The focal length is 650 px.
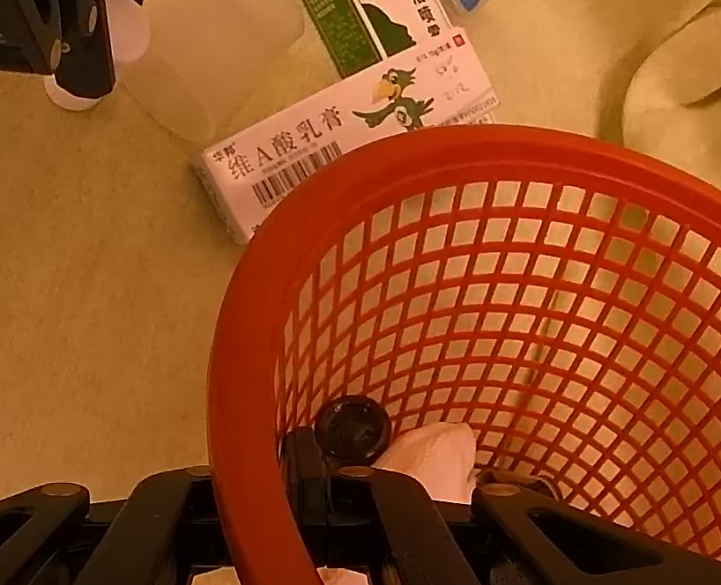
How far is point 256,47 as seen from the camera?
27.1 cm

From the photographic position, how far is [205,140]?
0.25 meters

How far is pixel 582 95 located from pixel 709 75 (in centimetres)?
10.0

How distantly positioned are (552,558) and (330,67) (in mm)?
266

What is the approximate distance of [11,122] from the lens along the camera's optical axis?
203 mm

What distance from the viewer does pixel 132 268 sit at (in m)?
0.23

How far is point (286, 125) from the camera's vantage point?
0.821 feet

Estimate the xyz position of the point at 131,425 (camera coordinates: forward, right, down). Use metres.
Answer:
(0.221, -0.081, 0.048)

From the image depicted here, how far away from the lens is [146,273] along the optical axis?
23.0 cm

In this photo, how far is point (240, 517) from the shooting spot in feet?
0.27

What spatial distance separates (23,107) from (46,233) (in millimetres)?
48

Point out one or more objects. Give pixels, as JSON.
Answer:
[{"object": "red basket", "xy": [629, 167]}]

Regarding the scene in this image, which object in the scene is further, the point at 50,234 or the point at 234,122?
the point at 234,122

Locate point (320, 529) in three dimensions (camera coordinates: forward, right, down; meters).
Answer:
(0.085, -0.005, 0.032)

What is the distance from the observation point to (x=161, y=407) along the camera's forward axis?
0.23 metres

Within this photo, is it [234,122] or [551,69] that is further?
[551,69]
